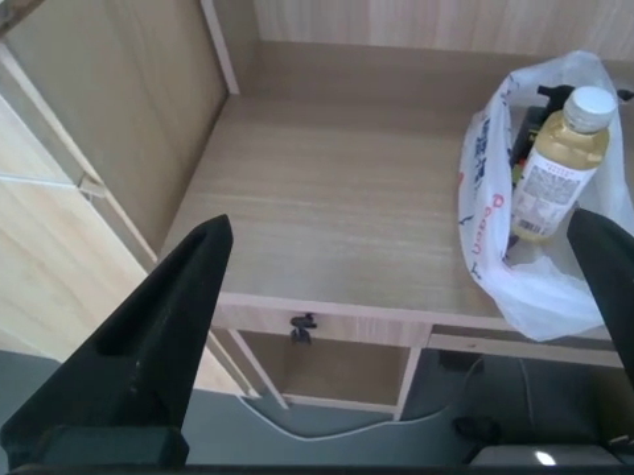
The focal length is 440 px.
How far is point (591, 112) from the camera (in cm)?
36.8
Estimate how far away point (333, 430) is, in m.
1.061
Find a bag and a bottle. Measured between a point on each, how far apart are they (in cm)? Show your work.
Bag: at (530, 276), depth ≈ 37.8 cm
Bottle: at (573, 137), depth ≈ 39.0 cm
Offset across the image ≈ 13.1 cm
Depth offset = 39.0 - 37.8 = 1.2 cm
Distance = √(offset across the image² + depth offset²) = √(13.1² + 1.2²) = 13.2 cm
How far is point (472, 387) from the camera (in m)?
1.115
